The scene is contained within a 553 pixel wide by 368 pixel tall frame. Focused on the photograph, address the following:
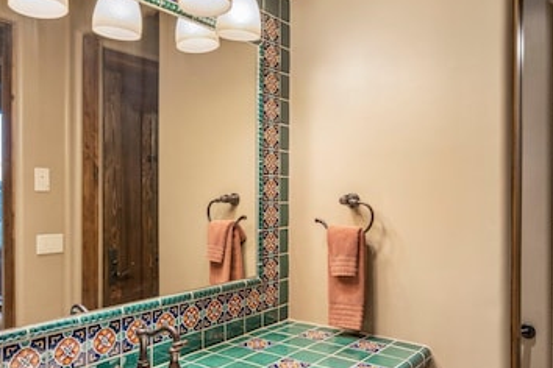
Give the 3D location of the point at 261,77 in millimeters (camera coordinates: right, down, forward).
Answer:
(-51, -369, 1746)

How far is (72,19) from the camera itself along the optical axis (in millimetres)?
1196

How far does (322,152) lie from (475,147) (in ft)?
1.75

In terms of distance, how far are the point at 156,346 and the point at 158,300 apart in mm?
132

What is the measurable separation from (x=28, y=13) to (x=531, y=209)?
207cm

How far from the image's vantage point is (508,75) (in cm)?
145

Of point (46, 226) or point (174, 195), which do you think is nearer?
point (46, 226)

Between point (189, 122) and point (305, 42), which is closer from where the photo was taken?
point (189, 122)

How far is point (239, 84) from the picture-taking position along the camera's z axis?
1.71m

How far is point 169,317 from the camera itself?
1354 mm

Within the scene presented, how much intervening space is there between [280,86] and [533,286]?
145 centimetres

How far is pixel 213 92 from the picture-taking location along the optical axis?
64.1 inches

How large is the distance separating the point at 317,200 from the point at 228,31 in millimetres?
657

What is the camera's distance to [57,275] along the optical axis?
1.11m

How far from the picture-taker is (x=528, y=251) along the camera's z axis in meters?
2.15

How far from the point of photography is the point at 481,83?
148cm

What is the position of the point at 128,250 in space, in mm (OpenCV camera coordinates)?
(-399, 183, 1290)

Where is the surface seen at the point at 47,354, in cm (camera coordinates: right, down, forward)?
(-51, 39, 105)

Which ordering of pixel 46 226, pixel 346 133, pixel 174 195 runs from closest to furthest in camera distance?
pixel 46 226, pixel 174 195, pixel 346 133

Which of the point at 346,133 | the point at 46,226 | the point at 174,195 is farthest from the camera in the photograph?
the point at 346,133

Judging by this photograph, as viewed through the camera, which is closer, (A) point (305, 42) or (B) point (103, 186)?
(B) point (103, 186)

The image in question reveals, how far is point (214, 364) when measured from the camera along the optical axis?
1.33 m

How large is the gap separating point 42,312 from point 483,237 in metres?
1.22
